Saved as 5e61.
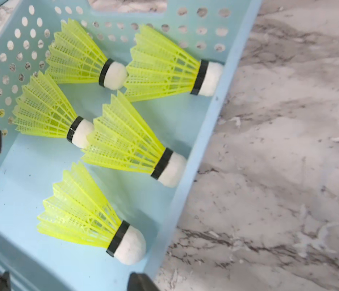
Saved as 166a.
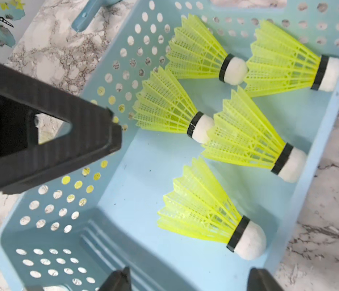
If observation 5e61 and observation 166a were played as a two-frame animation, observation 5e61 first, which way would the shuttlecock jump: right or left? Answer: right
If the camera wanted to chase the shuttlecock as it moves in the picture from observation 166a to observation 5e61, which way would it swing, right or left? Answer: left
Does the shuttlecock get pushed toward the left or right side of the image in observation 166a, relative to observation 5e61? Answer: right
